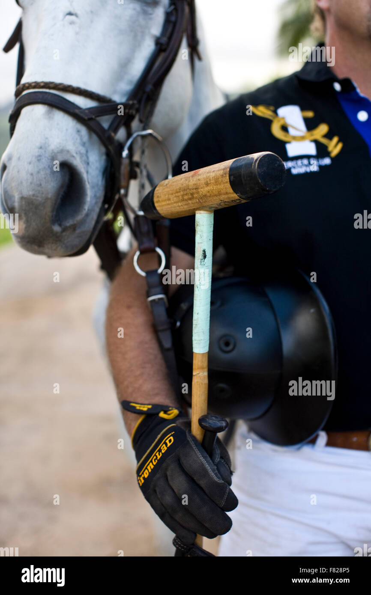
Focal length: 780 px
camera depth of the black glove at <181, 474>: 98.5 centimetres.
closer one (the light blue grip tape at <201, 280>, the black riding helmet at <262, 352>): The light blue grip tape.
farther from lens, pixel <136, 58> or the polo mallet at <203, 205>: Pixel <136, 58>.
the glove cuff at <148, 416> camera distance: 111.0 centimetres.
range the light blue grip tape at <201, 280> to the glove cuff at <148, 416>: 25.1 centimetres.
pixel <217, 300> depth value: 121.9 centimetres.
